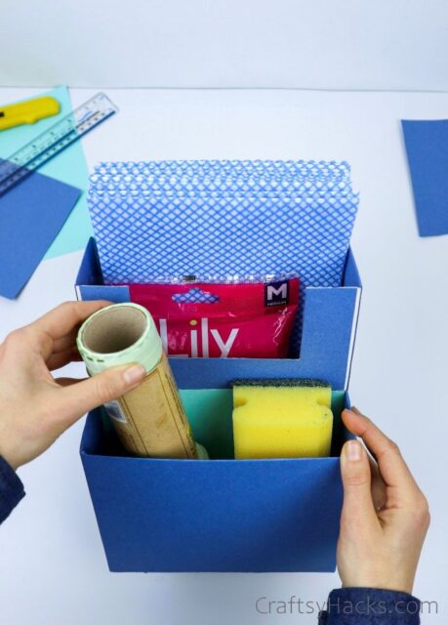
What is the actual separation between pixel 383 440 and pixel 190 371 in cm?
19

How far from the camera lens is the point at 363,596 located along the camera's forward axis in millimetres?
442

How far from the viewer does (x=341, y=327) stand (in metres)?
0.49

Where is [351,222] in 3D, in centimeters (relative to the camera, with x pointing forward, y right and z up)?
(49, 11, 8)

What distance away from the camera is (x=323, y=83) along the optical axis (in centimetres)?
102

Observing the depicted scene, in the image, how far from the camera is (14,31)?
943 millimetres

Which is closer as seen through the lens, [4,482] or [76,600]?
[4,482]

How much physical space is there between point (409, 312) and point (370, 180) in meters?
0.26

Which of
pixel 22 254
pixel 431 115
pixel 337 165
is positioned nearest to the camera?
pixel 337 165

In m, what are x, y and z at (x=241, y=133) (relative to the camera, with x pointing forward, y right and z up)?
(0.96, 0.03, 0.31)

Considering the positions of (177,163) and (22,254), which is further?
(22,254)

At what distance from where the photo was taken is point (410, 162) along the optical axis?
92cm

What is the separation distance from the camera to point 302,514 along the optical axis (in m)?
0.52

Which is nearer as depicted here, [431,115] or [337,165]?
[337,165]

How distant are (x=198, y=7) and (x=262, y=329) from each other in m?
0.62

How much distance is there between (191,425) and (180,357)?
0.10 meters

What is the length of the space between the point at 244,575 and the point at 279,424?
19cm

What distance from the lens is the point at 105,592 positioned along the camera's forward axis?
57 cm

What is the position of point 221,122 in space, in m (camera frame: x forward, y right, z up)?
(0.98, -0.01, 0.34)

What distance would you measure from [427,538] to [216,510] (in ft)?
0.82

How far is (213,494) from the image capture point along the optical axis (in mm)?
492

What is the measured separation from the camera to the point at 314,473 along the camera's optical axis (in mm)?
480

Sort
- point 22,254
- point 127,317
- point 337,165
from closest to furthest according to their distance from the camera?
point 127,317
point 337,165
point 22,254
